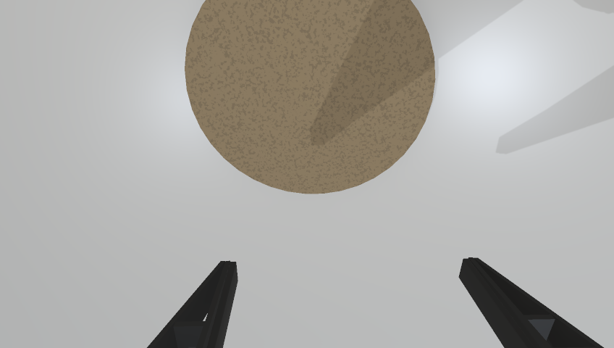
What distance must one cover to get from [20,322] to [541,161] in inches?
14.30

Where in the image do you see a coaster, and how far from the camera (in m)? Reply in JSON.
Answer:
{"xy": [310, 87], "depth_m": 0.134}

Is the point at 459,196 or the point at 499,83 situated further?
the point at 459,196

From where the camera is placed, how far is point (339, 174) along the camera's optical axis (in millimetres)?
156

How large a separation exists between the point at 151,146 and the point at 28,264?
14.2 centimetres

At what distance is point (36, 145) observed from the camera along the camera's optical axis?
0.542 feet

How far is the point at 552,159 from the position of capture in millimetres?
148

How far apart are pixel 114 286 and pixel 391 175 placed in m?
0.195

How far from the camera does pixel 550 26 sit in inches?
4.69

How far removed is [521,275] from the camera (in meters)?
0.189

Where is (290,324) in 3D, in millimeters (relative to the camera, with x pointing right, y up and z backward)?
(-11, -104, -233)

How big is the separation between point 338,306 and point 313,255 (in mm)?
49

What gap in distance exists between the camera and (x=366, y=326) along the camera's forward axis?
0.745ft

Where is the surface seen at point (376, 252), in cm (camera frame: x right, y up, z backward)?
(3.9, -4.4, -18.8)

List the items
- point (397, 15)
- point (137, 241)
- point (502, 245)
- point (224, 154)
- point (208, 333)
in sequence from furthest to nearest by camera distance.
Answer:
point (137, 241)
point (502, 245)
point (224, 154)
point (397, 15)
point (208, 333)

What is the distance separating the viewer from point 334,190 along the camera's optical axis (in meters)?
0.161

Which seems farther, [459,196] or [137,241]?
[137,241]

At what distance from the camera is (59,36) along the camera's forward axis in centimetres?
13.5
